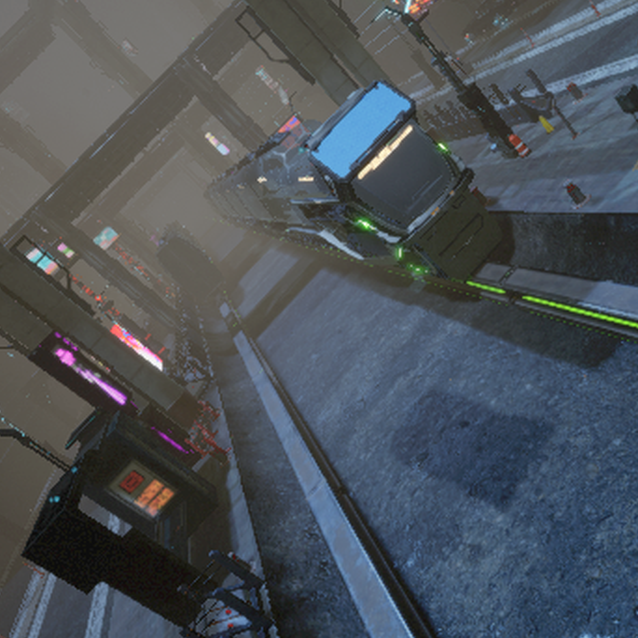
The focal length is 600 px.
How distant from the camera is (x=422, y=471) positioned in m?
12.3

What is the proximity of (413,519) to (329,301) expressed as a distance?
588 inches

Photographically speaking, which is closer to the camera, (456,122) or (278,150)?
(456,122)

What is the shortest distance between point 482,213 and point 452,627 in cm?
956

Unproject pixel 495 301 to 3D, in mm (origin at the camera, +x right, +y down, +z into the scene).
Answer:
(4502, -436, 14787)

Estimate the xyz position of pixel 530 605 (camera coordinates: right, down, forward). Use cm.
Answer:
(302, 405, 818)

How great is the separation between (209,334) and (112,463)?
20636 millimetres

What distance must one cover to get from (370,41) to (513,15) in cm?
1759

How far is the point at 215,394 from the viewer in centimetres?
2429

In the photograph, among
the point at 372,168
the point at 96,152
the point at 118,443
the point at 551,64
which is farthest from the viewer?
the point at 96,152

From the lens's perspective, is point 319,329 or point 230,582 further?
point 319,329

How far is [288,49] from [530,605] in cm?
2003

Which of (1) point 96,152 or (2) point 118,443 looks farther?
(1) point 96,152

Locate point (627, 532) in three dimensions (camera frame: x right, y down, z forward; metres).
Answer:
(4.23, 2.92, 7.80)

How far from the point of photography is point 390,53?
46758mm

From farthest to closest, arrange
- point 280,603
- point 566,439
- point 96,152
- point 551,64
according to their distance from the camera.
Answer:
point 96,152 → point 551,64 → point 280,603 → point 566,439

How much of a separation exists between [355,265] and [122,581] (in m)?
16.9

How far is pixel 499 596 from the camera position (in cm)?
869

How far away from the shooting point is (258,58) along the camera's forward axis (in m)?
69.8

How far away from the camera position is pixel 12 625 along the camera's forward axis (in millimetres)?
22828

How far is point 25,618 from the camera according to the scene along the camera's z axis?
2215cm

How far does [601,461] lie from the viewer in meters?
8.94

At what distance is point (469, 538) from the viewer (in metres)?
9.96
